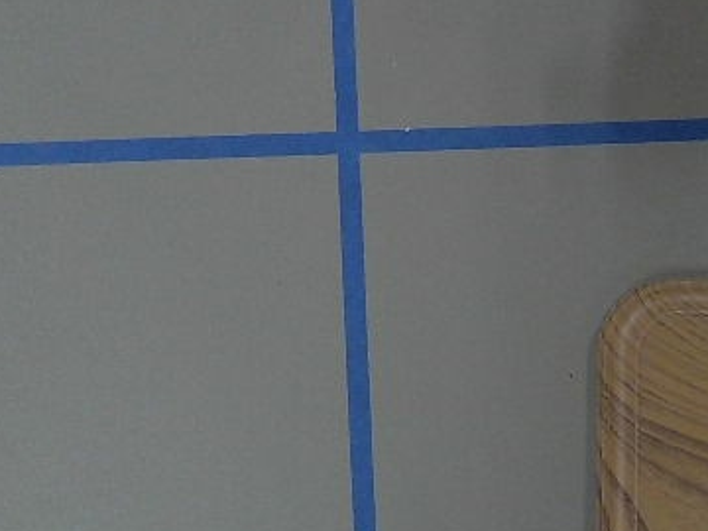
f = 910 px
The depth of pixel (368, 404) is 16 inches.
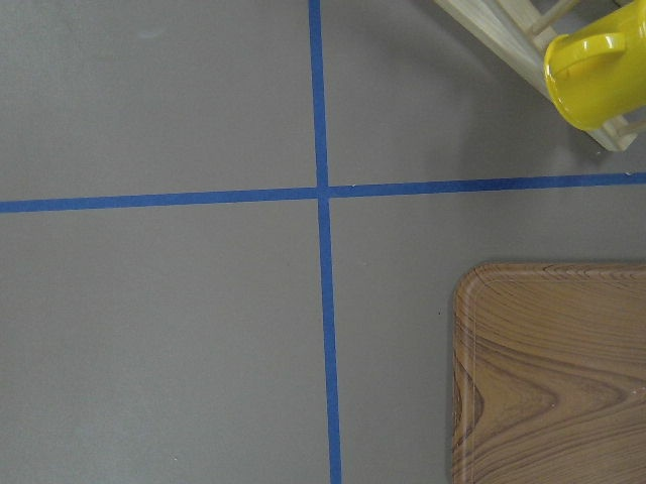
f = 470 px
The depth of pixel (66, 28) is 16 inches.
